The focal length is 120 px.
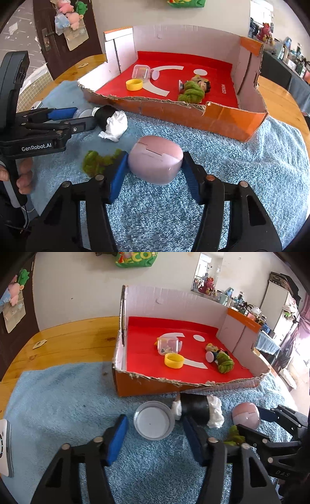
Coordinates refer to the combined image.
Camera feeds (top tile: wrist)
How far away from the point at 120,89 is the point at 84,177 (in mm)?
163

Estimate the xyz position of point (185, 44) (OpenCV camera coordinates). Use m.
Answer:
(0.077, -0.197, 0.237)

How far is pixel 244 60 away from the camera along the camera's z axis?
15.6cm

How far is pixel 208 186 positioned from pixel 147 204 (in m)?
0.063

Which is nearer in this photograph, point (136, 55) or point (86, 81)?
point (86, 81)

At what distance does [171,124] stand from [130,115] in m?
0.059

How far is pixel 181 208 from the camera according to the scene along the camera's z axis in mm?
89

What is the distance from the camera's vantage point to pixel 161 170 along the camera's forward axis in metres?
0.094

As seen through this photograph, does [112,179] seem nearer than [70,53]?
Yes

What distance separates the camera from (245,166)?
0.101 meters

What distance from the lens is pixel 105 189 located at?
6.4 centimetres

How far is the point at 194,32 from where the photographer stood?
206 mm

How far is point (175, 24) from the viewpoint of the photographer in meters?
0.210

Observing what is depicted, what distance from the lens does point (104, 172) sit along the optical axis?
0.079 meters

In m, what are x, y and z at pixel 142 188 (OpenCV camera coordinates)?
(-0.011, 0.063, 0.106)

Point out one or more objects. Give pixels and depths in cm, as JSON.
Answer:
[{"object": "loose green yarn tuft", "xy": [95, 162], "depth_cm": 11.3}, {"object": "red floor", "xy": [217, 97], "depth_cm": 17.8}, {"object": "blue towel", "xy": [242, 159], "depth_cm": 10.9}, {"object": "pink case", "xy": [156, 166], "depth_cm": 9.6}]

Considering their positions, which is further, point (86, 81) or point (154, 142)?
point (86, 81)

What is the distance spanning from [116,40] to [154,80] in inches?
5.39
